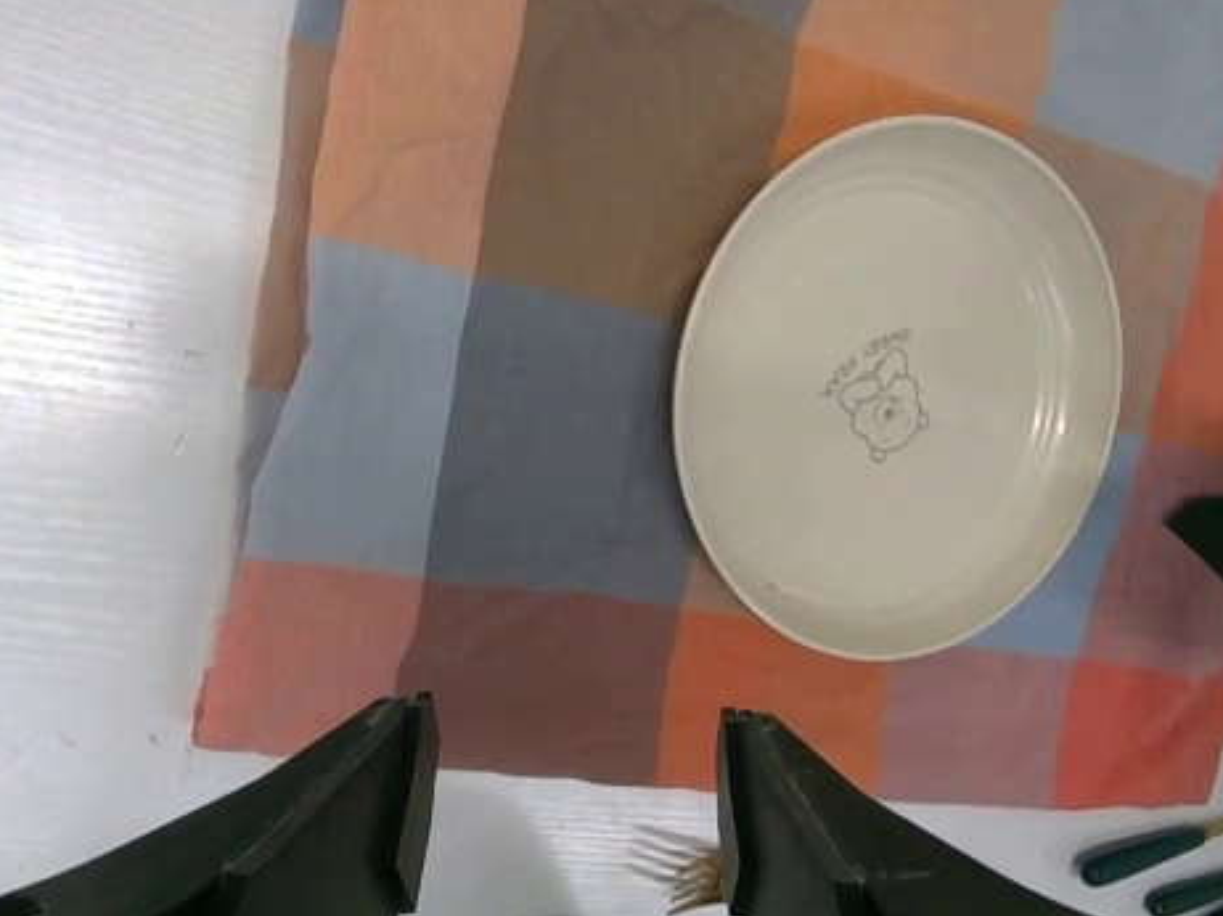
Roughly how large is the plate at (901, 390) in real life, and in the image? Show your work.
Real size ≈ 19.9 cm
Edges: (898, 117), (898, 657)
Size in the image = 657 - 117 = 540 px
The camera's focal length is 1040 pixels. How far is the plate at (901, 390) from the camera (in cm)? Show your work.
Depth = focal length * real size / size in the image = 1040 * 19.9 / 540 = 38.3 cm
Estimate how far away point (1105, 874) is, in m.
0.507
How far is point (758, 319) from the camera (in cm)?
37.4
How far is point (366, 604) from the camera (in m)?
0.348
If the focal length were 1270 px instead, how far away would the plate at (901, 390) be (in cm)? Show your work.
Depth = focal length * real size / size in the image = 1270 * 19.9 / 540 = 46.8 cm
